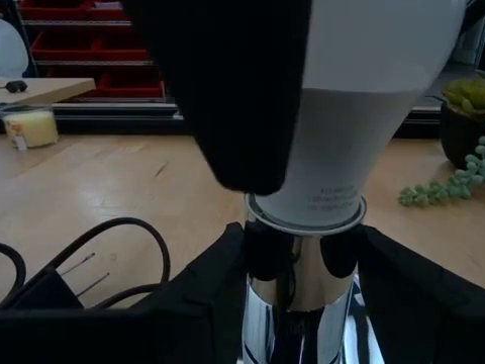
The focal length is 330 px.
- What would it take, sideways and vertically, for the arm to point at the bulb? No need to be exact.
- Right 0 inches; up 2 inches.
